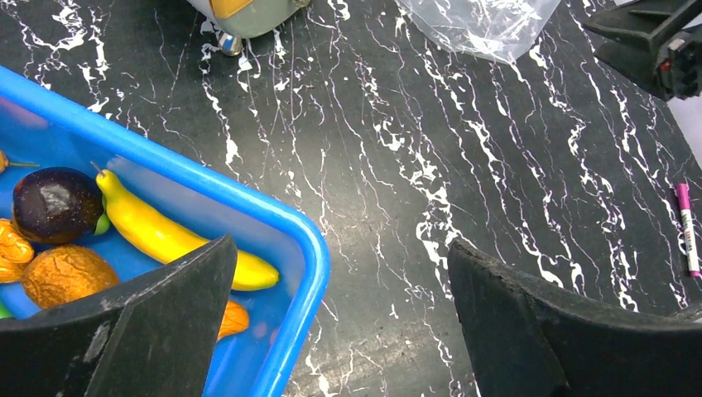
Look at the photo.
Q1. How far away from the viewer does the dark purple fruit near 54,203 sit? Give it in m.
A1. I'd say 0.266 m.

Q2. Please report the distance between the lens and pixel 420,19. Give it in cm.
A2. Looks like 50.2 cm.

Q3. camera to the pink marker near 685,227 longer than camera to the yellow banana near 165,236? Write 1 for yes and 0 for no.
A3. 1

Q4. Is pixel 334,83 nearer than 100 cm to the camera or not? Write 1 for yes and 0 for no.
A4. 1

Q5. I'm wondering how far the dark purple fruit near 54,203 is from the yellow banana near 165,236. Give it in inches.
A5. Straight line: 3.2 in.

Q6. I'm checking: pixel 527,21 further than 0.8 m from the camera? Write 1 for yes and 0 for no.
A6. 0

